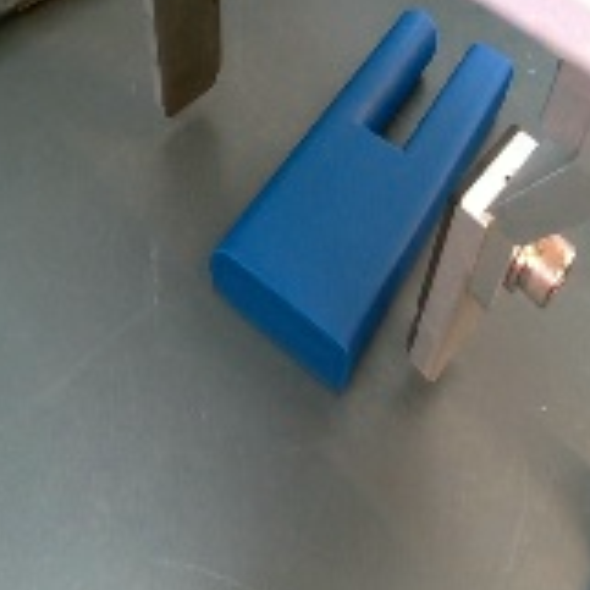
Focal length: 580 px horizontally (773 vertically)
The depth of point <496, 133> is 7.3 in.
Measured from the camera, the closer of point <53, 119> and point <221, 500> is point <221, 500>.
Between point <188, 196> and point <514, 269>, the one lying at greater depth is point <188, 196>.
Point <291, 478> appears at a camera distance of 4.9 in.
